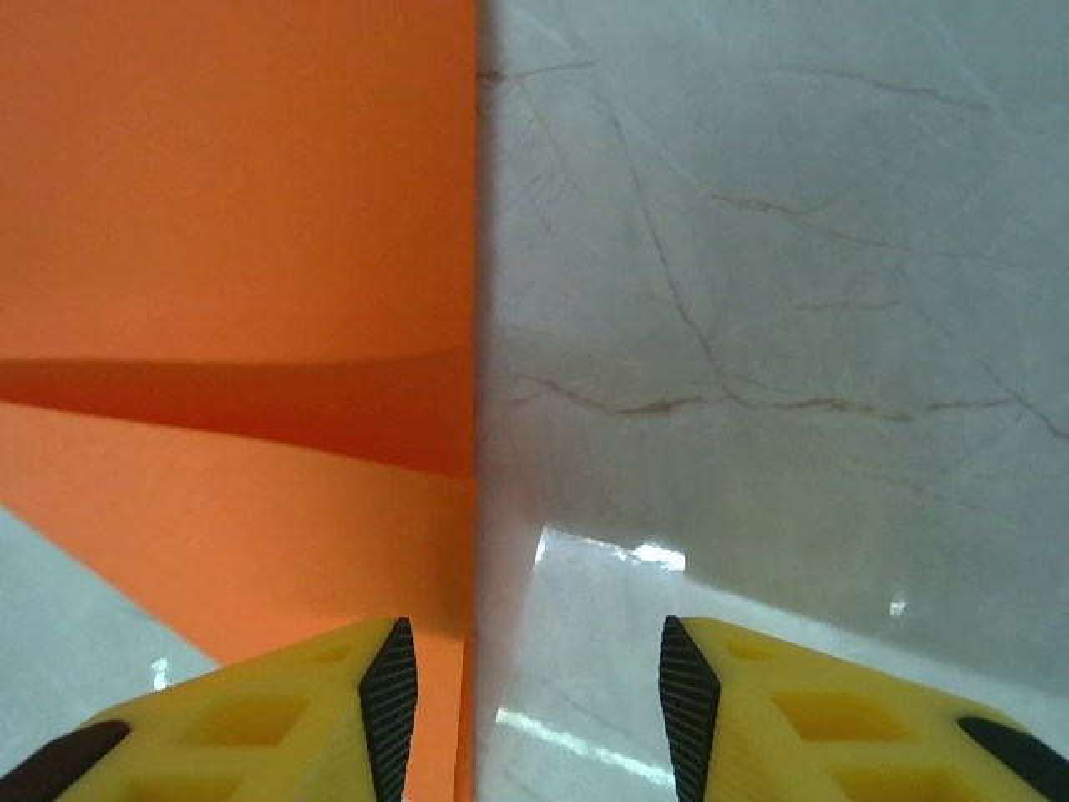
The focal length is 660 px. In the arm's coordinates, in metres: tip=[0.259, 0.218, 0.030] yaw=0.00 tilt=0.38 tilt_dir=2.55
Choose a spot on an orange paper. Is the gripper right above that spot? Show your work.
Orange paper: pixel (239, 182)
Where the gripper would land: (575, 577)
Gap right in the image ≈ -0.057 m
Gap up in the image ≈ 0.067 m
Image right, in the arm's axes = (cos(yaw), sin(yaw)) = (cos(0.00), sin(0.00)) = (1.000, 0.000)
Image up, in the arm's axes = (-sin(yaw), cos(yaw)) = (0.000, 1.000)
Move = gap right · image right + gap up · image up = -0.057 · (1.000, 0.000) + 0.067 · (0.000, 1.000) = (-0.057, 0.067) m
Target = tip + move = (0.259, 0.218) + (-0.057, 0.067) = (0.202, 0.285) m
Length of the move = √((-0.057)² + 0.067²) = 0.088 m
Lined up (within 0.02 m)? 0.088 ≥ 0.02, so no
